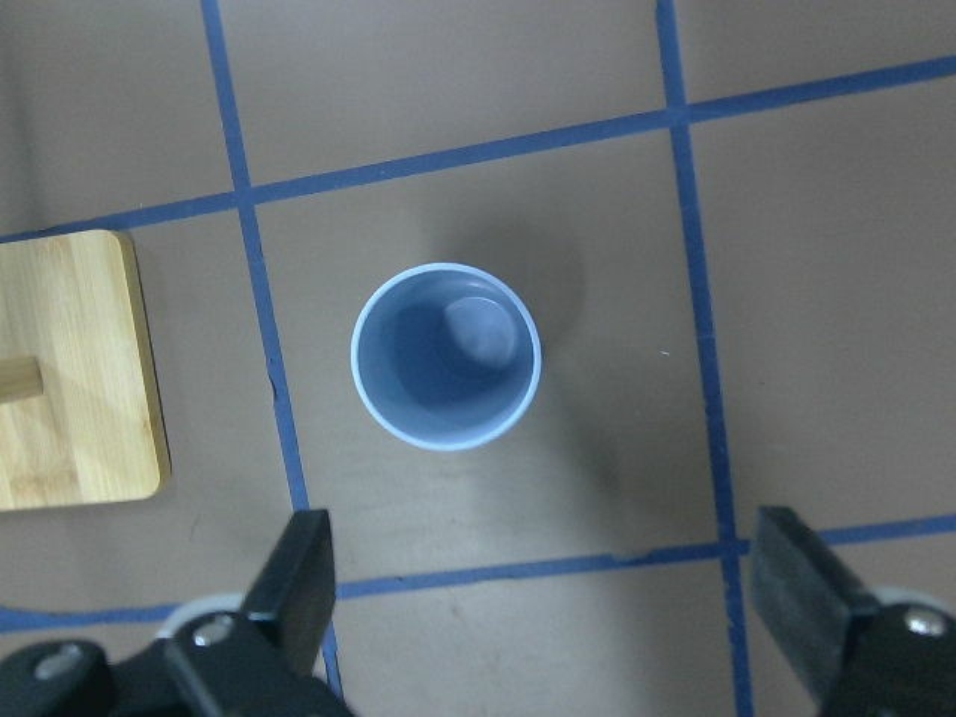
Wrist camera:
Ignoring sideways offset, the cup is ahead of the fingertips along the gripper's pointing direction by 23.1 cm.
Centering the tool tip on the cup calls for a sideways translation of 4.1 cm to the left.
